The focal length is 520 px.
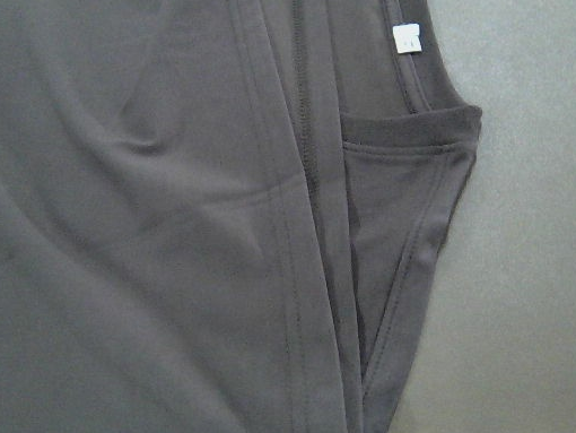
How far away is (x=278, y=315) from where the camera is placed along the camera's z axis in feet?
0.754

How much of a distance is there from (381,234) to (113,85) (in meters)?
0.200

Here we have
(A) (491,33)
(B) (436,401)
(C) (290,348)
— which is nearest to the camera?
(B) (436,401)

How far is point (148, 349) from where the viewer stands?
0.793 ft

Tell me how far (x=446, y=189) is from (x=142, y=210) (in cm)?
15.4

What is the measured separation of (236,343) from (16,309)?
0.129 metres

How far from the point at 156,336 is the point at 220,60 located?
16.3 centimetres

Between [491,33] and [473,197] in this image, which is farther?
[491,33]

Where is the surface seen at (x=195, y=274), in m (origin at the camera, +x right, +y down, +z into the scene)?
(-0.044, 0.028, 0.251)

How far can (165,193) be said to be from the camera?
0.910 ft

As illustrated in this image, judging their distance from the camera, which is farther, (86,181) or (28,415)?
(86,181)

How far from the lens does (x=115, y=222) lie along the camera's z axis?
0.280 meters

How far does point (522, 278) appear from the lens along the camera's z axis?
209 millimetres

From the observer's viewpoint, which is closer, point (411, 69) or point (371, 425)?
point (371, 425)

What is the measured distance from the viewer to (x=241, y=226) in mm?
255

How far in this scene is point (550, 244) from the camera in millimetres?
211

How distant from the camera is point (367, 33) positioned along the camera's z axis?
0.285 m

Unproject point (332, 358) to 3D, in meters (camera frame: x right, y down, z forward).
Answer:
(0.018, 0.059, 0.215)

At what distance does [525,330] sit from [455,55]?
0.458ft

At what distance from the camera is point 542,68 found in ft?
0.808

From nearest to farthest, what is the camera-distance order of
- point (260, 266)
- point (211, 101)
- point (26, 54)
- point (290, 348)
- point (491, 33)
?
point (290, 348), point (260, 266), point (491, 33), point (211, 101), point (26, 54)

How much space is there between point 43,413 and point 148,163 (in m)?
0.136

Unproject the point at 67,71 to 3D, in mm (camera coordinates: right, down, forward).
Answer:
(-146, -96, 347)
